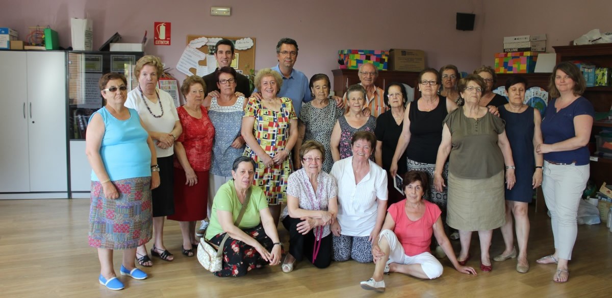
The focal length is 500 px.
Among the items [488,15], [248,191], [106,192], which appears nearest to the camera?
[106,192]

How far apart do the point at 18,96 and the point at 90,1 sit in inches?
53.9

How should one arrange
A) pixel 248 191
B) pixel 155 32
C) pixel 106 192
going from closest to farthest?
pixel 106 192, pixel 248 191, pixel 155 32

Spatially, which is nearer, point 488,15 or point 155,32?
point 155,32

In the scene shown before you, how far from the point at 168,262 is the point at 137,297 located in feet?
2.16

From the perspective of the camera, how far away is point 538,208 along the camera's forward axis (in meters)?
5.57

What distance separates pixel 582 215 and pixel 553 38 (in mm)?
2401

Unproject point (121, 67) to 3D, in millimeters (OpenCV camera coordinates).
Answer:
(-2156, -949, 5820)

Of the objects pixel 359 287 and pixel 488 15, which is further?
pixel 488 15

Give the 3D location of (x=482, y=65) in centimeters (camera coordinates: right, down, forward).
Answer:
(261, -124, 736)

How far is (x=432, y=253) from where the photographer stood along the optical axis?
155 inches

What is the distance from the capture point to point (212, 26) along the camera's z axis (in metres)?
6.21

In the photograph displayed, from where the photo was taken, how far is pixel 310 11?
655cm

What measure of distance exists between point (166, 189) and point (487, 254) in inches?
92.8

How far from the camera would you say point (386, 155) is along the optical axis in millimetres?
3969

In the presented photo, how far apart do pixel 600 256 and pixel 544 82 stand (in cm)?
254

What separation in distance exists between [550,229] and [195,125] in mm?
3470

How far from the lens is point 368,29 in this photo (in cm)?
681

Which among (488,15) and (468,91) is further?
(488,15)

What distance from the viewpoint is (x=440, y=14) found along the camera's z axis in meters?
7.14

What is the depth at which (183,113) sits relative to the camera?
367 cm

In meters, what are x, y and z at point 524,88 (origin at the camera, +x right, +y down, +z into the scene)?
(1.54, -0.43, 3.52)

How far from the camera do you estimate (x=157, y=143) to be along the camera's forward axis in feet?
11.2
